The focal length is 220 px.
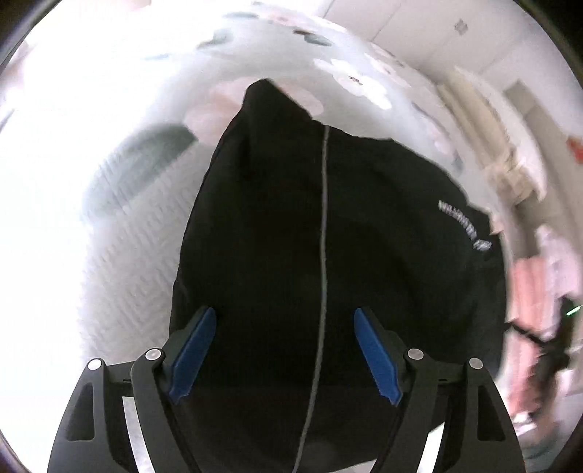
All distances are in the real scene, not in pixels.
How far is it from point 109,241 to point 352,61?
2.178 feet

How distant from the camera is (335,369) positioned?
11.9cm

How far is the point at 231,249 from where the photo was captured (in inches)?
5.21

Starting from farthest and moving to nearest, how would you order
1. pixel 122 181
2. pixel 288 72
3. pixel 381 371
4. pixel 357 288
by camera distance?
pixel 288 72
pixel 122 181
pixel 357 288
pixel 381 371

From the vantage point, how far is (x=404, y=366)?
2.58 inches

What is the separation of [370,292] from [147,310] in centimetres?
16.4

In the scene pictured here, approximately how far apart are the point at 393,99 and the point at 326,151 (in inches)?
17.61

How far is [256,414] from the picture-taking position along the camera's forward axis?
0.104 metres

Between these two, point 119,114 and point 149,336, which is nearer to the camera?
point 149,336

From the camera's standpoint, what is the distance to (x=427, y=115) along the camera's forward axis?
495 mm

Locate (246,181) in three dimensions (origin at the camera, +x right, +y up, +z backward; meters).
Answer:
(-0.028, 0.046, -0.151)

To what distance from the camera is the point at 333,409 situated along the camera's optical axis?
11.1cm

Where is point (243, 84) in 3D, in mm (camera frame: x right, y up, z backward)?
(-61, 232, -254)

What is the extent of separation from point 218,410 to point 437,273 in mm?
187

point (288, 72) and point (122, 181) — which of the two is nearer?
point (122, 181)

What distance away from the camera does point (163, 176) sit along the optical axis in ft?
0.590

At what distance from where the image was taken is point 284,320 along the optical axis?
0.405ft
